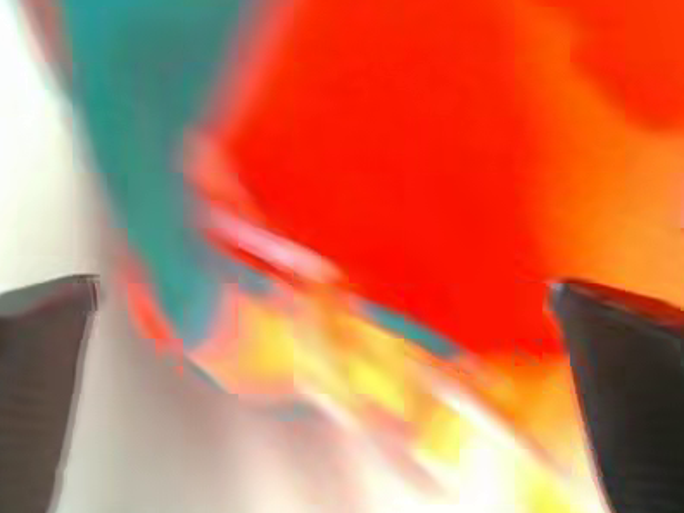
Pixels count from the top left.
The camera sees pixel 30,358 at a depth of 74 mm.
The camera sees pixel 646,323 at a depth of 81 mm.
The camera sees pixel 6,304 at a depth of 78 mm.
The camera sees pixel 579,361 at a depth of 100 mm.
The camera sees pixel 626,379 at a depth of 85 mm.
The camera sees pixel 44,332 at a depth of 79 mm.
